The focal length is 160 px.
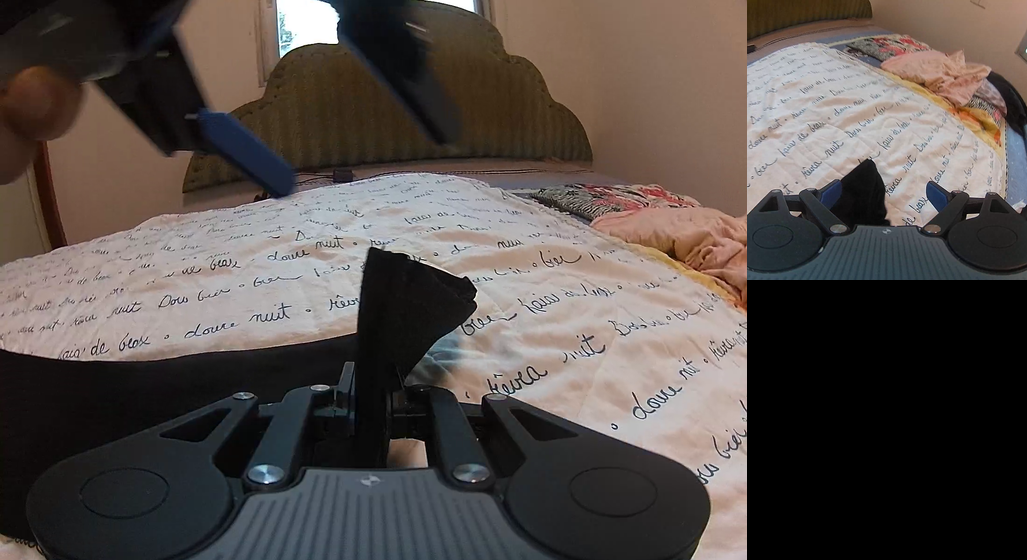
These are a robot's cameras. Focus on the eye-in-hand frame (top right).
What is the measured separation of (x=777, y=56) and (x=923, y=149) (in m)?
0.604

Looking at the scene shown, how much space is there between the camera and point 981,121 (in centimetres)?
50.2

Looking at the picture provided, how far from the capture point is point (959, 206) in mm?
78

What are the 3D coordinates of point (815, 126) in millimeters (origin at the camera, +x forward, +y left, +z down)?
(296, 142, -28)

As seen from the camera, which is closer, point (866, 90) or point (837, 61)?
point (866, 90)

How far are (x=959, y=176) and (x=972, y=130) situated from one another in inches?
8.64

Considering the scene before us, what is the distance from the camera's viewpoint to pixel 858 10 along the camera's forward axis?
1.356 m

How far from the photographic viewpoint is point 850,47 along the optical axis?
752 millimetres

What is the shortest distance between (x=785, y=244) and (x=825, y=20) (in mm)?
1717

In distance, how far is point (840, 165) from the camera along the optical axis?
0.261 metres

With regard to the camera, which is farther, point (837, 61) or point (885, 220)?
point (837, 61)

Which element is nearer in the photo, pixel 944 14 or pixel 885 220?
pixel 885 220

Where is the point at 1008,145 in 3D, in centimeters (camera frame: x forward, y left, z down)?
(48.8, -46.7, 1.8)

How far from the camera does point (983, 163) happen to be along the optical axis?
35.4cm

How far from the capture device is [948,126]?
0.412 metres

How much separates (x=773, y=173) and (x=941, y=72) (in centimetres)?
68.1

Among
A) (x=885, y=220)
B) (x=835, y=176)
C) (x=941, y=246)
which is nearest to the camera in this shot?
(x=941, y=246)

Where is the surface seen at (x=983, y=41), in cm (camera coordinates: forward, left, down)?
(108.2, -90.1, -92.5)

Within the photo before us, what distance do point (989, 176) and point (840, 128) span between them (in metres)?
0.363

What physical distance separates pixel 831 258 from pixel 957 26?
1.745 meters

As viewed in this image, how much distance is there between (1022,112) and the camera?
1.981 feet

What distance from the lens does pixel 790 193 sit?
20.4cm

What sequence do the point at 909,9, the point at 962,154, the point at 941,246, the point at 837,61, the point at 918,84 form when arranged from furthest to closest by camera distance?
1. the point at 909,9
2. the point at 918,84
3. the point at 837,61
4. the point at 962,154
5. the point at 941,246
